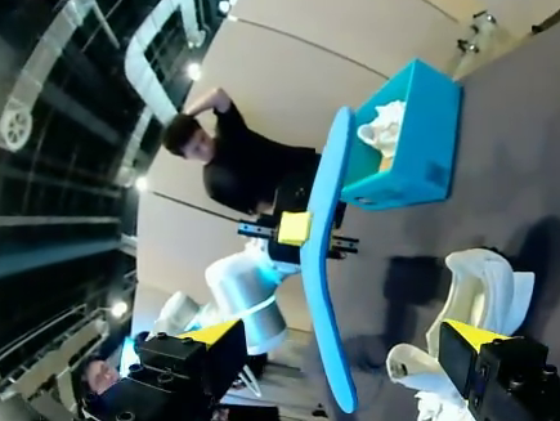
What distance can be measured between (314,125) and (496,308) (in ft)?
6.15

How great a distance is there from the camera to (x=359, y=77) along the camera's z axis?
1.84 metres

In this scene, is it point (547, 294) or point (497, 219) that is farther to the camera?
point (497, 219)

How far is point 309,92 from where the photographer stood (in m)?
1.88

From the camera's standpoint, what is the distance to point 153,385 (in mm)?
64

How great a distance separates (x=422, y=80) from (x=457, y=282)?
43.4 cm

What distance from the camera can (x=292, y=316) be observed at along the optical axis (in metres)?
1.95

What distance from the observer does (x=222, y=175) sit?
1.45 m

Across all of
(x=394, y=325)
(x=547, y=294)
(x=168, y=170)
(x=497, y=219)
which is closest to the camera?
(x=547, y=294)

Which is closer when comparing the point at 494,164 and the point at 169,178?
the point at 494,164

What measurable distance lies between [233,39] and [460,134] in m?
1.88

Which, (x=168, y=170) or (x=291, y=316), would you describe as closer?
(x=168, y=170)

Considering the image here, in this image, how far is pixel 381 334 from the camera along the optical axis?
1.762 feet

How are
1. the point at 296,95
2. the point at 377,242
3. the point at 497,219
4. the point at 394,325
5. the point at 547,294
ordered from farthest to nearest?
the point at 296,95 → the point at 377,242 → the point at 394,325 → the point at 497,219 → the point at 547,294

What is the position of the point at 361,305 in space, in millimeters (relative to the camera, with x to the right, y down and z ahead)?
(212, 259, 677)

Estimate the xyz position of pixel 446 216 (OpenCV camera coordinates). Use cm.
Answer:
(31.6, 1.0, 45.1)

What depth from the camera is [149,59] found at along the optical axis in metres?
4.33

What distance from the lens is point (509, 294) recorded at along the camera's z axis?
22.1 centimetres

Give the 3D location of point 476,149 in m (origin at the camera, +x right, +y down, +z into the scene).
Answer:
(0.363, -0.123, 0.405)

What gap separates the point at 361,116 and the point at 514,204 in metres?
0.60

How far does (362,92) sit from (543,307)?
6.546 ft

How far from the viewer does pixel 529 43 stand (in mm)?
280

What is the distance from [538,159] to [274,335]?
517 millimetres
